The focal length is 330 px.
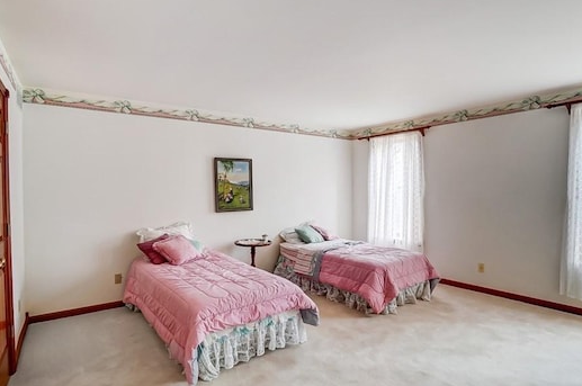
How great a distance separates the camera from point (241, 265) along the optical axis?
3.49 meters

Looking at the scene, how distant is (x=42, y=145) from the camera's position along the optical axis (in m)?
3.50

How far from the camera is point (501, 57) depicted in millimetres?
2669

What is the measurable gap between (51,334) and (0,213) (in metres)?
1.49

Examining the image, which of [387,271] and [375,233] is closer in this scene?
[387,271]

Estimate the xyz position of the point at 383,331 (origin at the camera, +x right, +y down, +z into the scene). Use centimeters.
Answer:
(90, 135, 313)

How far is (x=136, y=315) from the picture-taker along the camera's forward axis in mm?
3610

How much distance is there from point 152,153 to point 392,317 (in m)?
3.39

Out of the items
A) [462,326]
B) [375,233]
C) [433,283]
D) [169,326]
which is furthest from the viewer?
[375,233]

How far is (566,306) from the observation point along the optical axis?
3.51m

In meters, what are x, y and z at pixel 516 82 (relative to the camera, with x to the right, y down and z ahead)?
(2.34, -1.14, 3.30)

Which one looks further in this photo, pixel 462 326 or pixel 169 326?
pixel 462 326

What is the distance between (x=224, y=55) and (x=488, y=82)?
2651 millimetres

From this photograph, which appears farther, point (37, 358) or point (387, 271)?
point (387, 271)

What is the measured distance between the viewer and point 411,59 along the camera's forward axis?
271 cm

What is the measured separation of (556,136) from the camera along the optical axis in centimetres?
361

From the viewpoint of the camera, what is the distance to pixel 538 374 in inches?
92.5

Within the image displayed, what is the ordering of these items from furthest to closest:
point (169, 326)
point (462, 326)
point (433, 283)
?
point (433, 283) > point (462, 326) > point (169, 326)

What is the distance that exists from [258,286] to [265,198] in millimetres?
2340

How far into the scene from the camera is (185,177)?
431 cm

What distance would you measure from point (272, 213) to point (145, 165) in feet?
6.32

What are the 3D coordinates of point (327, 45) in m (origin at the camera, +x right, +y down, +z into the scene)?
(0.28, -1.11, 2.46)

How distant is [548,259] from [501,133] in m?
1.61
